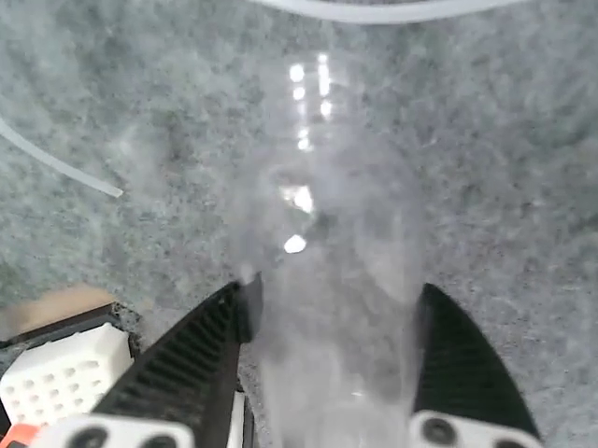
Along the camera's viewing axis, the thin tube seen at (63,166) is 138 millimeters out.
Judging by eye, the spot at (141,334) is 171 millimeters from the camera.
Measured from the camera, the spot at (173,131) is 130 millimeters away.
